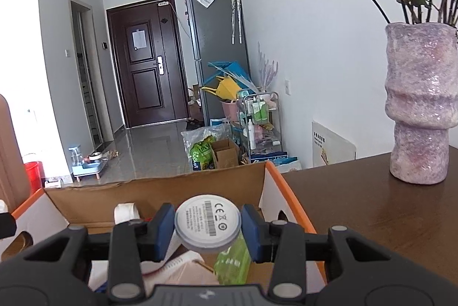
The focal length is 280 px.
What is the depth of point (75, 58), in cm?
296.8
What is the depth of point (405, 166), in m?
0.341
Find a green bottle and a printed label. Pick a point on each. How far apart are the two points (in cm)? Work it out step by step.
Green bottle: pixel (232, 261), depth ≈ 22.8 cm
Printed label: pixel (207, 224), depth ≈ 12.4 cm
Difference across the image ≈ 7.0 cm
Depth difference = 22.8 − 12.4 = 10.4 cm
Total distance = √(difference across the image² + depth difference²) = √(7.0² + 10.4²) = 12.5 cm
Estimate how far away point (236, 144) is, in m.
2.334
